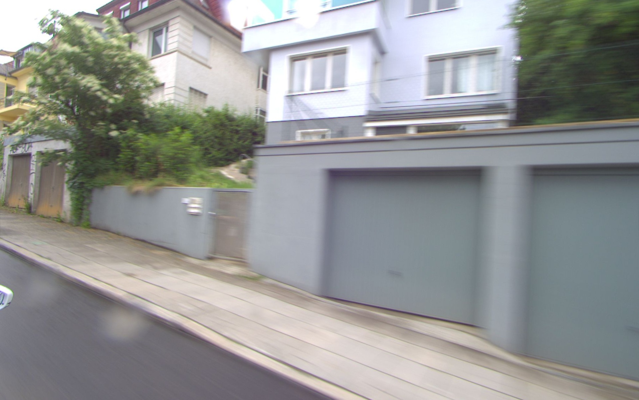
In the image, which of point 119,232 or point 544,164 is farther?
point 119,232

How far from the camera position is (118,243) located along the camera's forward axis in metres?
7.80

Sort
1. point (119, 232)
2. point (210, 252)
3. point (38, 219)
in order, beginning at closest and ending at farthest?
point (210, 252), point (119, 232), point (38, 219)

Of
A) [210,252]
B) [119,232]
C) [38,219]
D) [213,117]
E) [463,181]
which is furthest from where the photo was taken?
[213,117]

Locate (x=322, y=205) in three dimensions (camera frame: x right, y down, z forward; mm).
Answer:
(35, -50, 5765)

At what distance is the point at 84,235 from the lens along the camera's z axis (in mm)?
8311

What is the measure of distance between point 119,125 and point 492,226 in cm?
1086

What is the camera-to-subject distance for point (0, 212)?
1149cm

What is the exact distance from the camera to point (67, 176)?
33.3 ft

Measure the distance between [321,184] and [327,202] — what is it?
341 millimetres

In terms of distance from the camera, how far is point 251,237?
6.55 m

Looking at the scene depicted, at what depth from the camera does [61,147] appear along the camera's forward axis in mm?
10623

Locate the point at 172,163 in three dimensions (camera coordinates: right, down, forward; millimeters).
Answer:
(-3785, -1125, 8394)

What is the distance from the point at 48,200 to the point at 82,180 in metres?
3.08

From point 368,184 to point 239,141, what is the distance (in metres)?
11.0

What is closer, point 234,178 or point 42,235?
point 42,235

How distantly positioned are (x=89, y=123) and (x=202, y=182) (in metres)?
3.49

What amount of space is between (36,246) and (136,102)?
544cm

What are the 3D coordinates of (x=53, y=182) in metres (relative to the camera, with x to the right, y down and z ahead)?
(-9.04, -0.85, 11.11)

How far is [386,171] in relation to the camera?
17.6 ft

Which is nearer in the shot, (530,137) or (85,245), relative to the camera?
(530,137)

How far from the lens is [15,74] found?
26.9 m

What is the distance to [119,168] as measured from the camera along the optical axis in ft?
31.8
